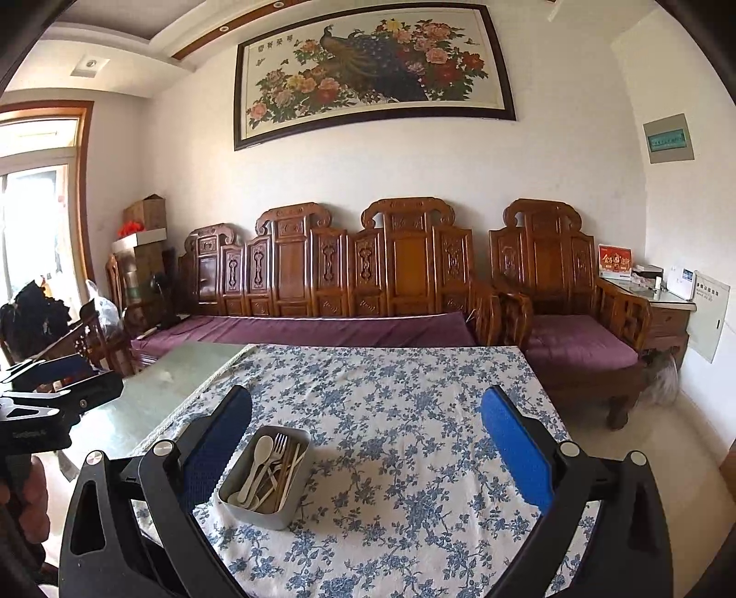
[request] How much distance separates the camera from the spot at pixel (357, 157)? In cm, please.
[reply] ~148.5 centimetres
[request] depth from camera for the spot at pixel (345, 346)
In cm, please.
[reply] ~123.0 centimetres
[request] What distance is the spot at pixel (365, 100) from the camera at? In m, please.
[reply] ~1.339 metres
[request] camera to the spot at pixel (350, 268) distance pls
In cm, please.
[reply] ~160.0 centimetres
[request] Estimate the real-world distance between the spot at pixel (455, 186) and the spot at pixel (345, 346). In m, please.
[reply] ~1.056 metres
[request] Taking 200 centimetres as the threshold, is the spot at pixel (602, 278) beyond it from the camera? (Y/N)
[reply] N
